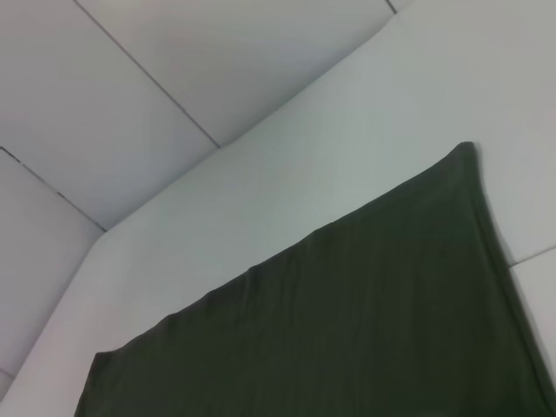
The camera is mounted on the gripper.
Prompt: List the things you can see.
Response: A dark green piece of fabric and a pale surface with thin dark seams.

Prompt: How far does the surface at column 453, row 73 lie from the point of view of this shot (cm)? Digits only.
Response: 56.5

Prompt: I need to know which is nearer the camera, the surface at column 23, row 370 or the surface at column 49, row 138.
Response: surface at column 23, row 370

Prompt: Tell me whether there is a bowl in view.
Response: No, there isn't.

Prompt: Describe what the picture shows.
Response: A dark piece of cloth with slight folds fills the lower part of a tilted view, against a plain whitish surface divided by thin lines.

Prompt: Given the surface at column 536, row 32 and the surface at column 106, row 351, return the one closer to the camera.
Response: surface at column 536, row 32

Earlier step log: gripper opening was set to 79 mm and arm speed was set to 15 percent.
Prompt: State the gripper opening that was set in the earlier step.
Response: The gripper opening was set to 79 mm.

Prompt: I want to know how far the fabric at column 347, row 322 is from the camera. Answer in cm. Digits only.
Response: 40.0

